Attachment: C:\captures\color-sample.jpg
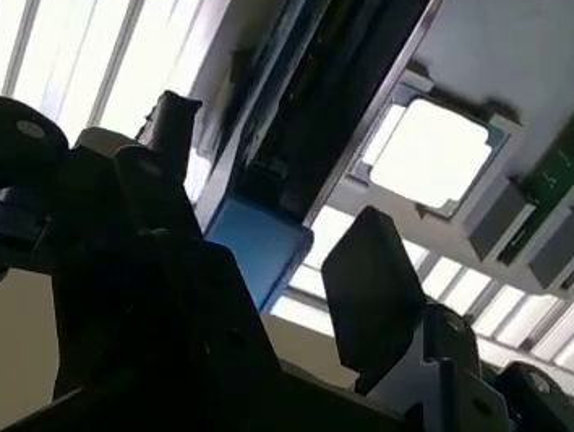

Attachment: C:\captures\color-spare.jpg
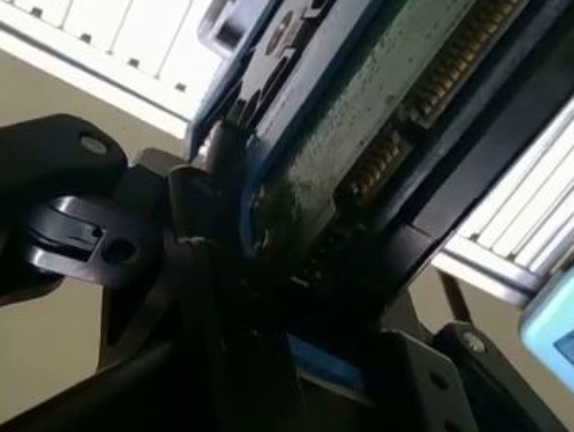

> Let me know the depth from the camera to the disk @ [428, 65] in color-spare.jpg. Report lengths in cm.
Around 9.7 centimeters
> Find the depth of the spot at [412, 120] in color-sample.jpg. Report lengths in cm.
Around 27.3 centimeters
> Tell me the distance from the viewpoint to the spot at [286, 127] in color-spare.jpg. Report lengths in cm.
Around 12.6 centimeters
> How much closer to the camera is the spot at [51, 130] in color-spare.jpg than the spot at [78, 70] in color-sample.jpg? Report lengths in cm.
17.1 centimeters
